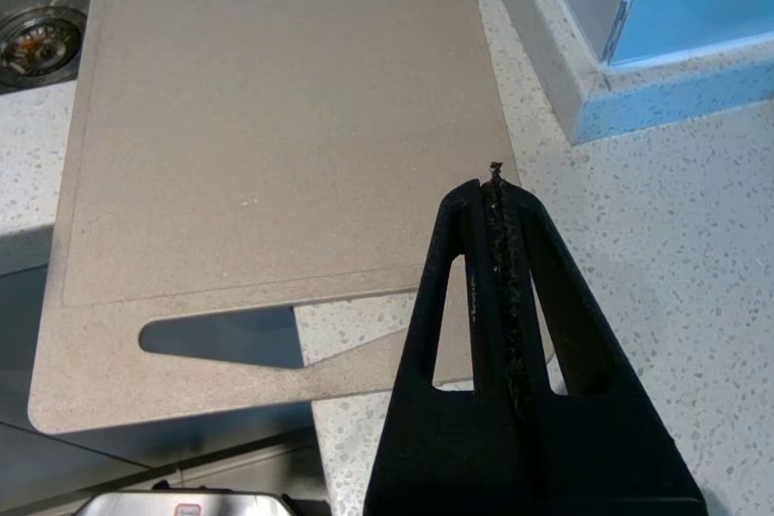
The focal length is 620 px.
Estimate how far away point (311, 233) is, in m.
0.322
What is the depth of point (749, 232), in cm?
31.8
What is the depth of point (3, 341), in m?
0.449
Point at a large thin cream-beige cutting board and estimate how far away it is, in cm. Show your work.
Location: (287, 106)
Opposite edges: (65, 168), (506, 131)
Apparent size = √((506 − 65)² + (168 − 131)²) = 443 px
Physical size ≈ 24.9 cm
Depth = focal length × physical size / apparent size = 620 × 24.9 / 443 = 34.8 cm
